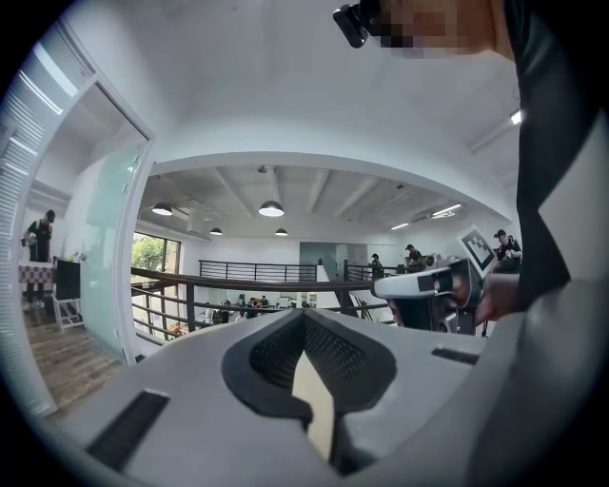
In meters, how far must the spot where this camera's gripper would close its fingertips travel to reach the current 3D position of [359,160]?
1.56

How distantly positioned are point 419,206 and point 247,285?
23.657ft

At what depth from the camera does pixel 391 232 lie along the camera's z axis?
7412mm

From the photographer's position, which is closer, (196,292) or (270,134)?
(270,134)

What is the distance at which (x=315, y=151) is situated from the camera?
1.23m

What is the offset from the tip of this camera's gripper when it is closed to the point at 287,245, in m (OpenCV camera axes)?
(-0.796, 0.129, 6.800)

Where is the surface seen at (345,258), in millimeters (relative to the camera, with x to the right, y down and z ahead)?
(2134, 826, 7143)

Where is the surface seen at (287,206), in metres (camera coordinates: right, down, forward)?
(-0.746, -1.623, 6.456)

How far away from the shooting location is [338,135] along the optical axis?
1295 millimetres

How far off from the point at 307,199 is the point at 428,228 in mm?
5981

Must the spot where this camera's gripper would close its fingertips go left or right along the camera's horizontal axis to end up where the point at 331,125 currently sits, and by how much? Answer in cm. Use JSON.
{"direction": "right", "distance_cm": 29.4}

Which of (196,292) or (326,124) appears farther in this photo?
(196,292)

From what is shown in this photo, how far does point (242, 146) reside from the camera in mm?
1168

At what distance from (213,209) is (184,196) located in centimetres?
144.6

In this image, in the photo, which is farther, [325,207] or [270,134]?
[325,207]

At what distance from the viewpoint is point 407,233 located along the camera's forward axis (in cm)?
686.7

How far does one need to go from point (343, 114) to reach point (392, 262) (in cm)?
791.5

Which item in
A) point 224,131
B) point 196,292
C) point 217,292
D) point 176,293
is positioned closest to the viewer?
point 224,131

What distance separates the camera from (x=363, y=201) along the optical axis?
537.0cm

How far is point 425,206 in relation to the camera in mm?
5164

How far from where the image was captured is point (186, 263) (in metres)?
5.30

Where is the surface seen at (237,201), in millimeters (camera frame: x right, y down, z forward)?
(-2542, -1567, 5085)

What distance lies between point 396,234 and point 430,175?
7058mm

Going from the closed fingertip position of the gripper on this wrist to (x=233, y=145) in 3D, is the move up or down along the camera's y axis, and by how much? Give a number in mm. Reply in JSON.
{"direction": "up", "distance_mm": 1002}

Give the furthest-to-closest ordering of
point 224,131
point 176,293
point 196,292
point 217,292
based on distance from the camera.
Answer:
point 217,292
point 196,292
point 176,293
point 224,131

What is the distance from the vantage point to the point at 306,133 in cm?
125.7

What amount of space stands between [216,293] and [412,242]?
36.504 feet
